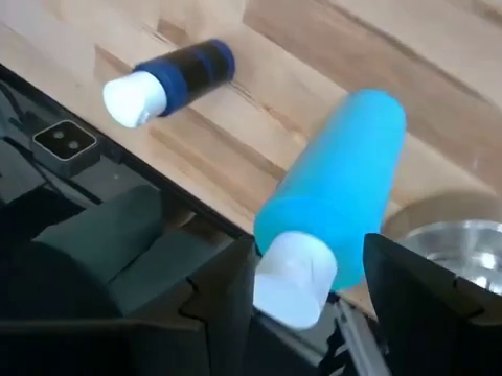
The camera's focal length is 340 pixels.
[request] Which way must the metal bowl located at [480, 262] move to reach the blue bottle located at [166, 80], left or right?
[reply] Left
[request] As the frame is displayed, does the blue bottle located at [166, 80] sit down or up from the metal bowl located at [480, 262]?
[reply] Up
